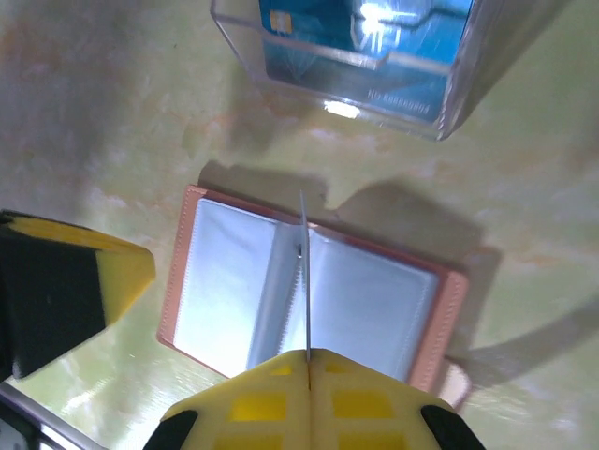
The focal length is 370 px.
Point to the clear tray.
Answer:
(440, 117)

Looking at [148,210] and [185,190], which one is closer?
[185,190]

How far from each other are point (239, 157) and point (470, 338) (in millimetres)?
149

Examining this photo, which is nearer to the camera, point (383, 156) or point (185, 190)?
point (383, 156)

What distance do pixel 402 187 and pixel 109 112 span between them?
7.83 inches

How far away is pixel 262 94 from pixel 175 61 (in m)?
0.065

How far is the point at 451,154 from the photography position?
0.528 feet

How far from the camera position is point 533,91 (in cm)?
14.6

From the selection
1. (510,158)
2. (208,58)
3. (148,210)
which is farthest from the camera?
(148,210)

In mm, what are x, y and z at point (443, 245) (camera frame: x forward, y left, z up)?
(166, -64, -9)

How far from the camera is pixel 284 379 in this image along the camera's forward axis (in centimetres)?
7.4

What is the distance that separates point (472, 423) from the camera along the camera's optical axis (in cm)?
16.8

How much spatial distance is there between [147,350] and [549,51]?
0.910 feet

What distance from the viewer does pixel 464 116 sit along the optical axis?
0.516ft

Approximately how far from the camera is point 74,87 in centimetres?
25.3

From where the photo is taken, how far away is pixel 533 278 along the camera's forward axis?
15.3cm

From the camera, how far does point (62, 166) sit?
0.266 meters

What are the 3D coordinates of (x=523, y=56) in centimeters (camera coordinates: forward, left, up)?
(14.7, -9.0, 6.9)
